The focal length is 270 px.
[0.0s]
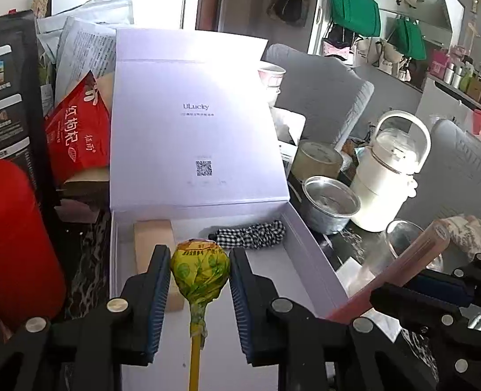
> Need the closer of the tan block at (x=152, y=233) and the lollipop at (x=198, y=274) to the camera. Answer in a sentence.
The closer one is the lollipop.
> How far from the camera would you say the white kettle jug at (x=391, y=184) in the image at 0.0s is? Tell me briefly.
Approximately 36.3 cm.
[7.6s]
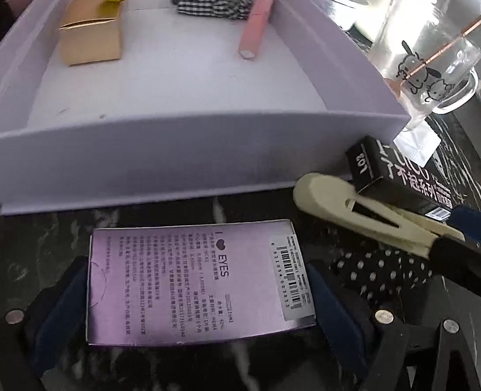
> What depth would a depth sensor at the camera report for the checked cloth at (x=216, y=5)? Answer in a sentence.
I'd estimate 21.4 cm.
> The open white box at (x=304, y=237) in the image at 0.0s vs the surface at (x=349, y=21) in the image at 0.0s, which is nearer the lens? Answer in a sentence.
That would be the open white box at (x=304, y=237) in the image at 0.0s.
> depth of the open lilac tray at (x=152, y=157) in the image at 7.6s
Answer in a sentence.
The open lilac tray at (x=152, y=157) in the image at 7.6s sits about 10.0 cm away.
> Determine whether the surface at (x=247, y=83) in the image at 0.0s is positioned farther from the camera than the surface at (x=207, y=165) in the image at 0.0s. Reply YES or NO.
YES
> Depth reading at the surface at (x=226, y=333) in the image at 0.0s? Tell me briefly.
Depth: 24.9 cm.
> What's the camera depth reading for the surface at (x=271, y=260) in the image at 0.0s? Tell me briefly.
Approximately 33.8 cm.
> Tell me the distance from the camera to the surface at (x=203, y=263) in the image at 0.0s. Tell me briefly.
11.0 cm from the camera.
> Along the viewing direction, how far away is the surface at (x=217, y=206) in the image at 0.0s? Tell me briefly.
About 32.0 cm from the camera.
